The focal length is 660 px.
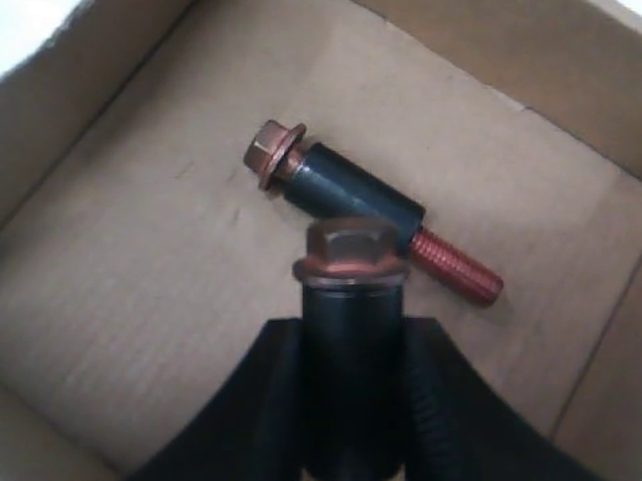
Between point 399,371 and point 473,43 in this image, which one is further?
point 473,43

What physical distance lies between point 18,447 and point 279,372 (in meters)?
0.082

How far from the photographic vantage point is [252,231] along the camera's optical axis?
19.0cm

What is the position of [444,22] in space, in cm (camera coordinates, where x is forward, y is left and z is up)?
(19.1, -3.7, 6.4)

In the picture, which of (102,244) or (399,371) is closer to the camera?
(399,371)

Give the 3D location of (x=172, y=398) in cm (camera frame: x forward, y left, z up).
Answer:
(18.1, 3.9, -4.1)

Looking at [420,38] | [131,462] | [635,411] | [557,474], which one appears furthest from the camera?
[420,38]

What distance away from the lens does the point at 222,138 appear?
0.192 meters

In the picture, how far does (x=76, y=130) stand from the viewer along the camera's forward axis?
0.604ft

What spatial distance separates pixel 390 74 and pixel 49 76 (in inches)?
3.83

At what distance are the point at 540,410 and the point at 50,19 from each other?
0.181 metres

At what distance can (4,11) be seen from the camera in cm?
19.7

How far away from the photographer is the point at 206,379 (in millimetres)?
182

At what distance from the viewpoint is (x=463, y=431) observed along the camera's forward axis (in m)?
0.081

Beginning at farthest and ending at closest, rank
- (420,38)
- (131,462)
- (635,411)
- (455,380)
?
1. (420,38)
2. (131,462)
3. (635,411)
4. (455,380)

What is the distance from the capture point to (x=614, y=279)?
0.196m

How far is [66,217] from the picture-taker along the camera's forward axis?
18.6 cm

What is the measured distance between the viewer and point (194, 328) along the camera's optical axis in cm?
18.4

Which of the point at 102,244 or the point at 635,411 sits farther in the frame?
the point at 102,244

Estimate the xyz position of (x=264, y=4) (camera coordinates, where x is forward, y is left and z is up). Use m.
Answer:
(0.202, 0.018, 0.073)

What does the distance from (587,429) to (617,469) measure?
0.075 ft

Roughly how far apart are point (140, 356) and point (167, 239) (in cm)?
3.2

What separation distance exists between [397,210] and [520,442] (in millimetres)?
105
